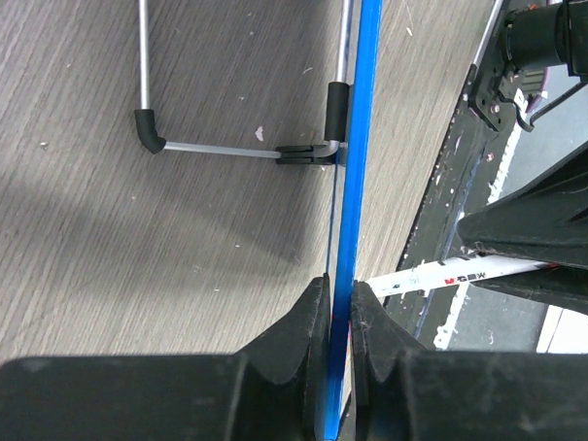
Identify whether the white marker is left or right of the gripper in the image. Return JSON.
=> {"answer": "right"}
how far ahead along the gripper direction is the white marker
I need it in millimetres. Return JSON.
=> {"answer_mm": 7}
